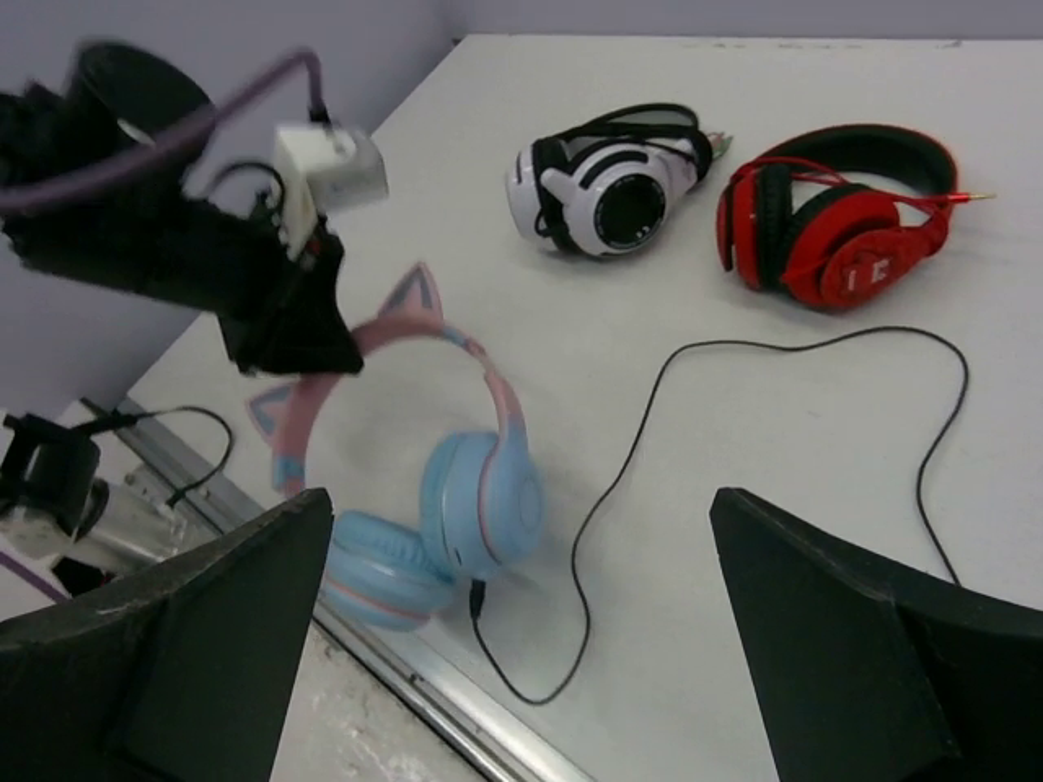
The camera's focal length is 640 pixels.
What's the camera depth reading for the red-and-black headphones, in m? 0.422 meters
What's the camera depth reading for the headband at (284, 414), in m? 0.446 meters
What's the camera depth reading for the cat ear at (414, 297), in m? 0.444 meters
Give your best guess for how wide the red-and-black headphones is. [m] 0.181 meters
